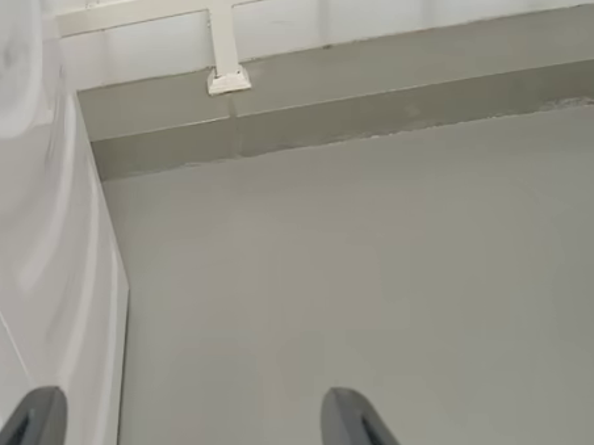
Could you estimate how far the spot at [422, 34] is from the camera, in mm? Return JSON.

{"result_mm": 1167}

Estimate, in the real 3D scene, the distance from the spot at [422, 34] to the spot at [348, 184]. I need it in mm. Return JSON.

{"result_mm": 380}

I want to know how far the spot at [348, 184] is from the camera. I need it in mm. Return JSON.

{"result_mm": 919}

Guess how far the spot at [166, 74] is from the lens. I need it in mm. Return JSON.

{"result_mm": 1093}

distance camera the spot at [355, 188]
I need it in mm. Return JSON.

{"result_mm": 907}

